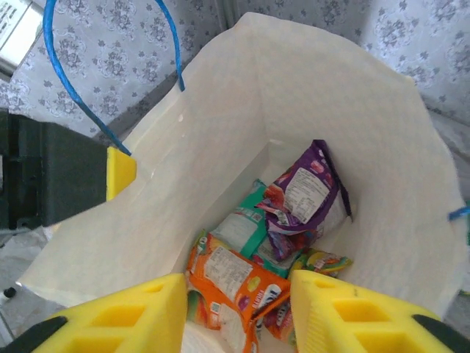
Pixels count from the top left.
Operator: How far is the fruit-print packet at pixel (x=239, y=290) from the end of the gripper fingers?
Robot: ~247 mm
